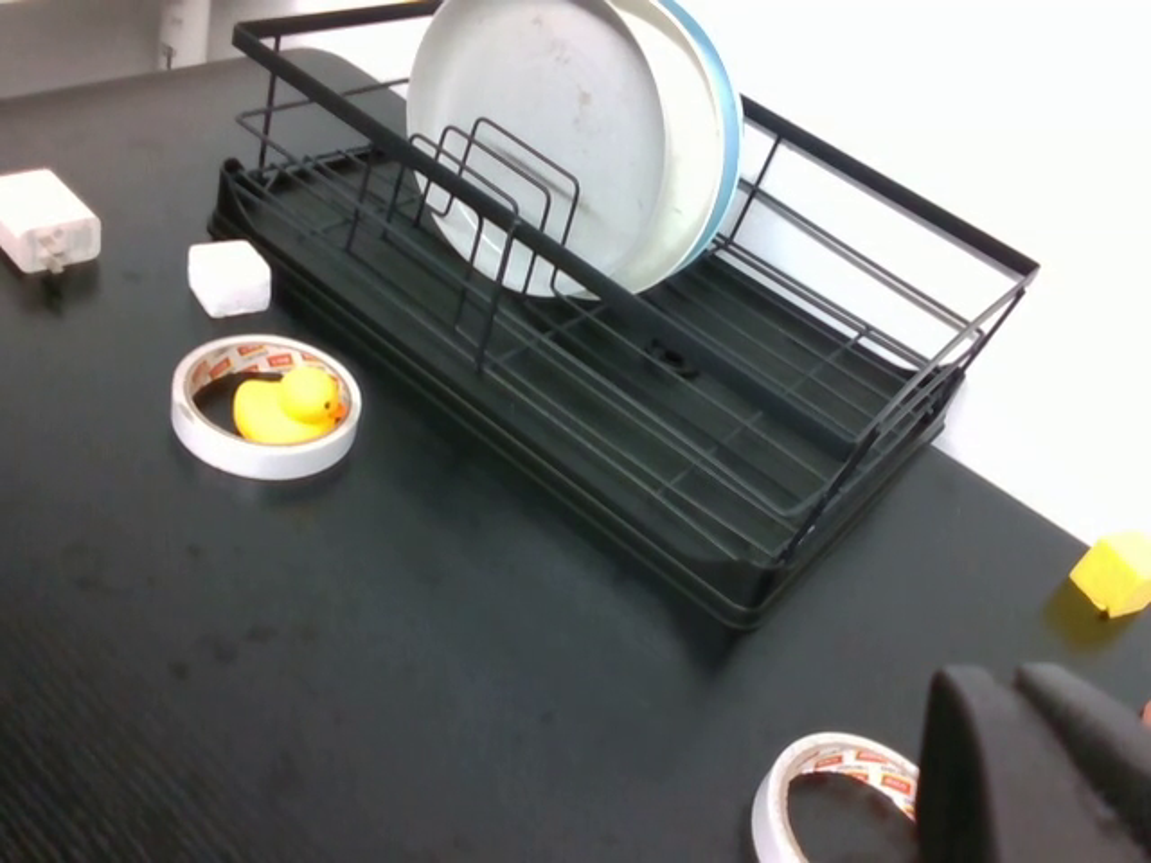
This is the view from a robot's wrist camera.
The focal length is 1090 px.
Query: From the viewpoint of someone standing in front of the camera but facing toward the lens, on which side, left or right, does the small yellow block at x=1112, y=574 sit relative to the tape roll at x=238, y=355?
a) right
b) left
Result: b
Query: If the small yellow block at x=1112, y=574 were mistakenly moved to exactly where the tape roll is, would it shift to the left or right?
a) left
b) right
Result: a
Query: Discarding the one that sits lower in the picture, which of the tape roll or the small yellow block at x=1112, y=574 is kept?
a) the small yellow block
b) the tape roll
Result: b
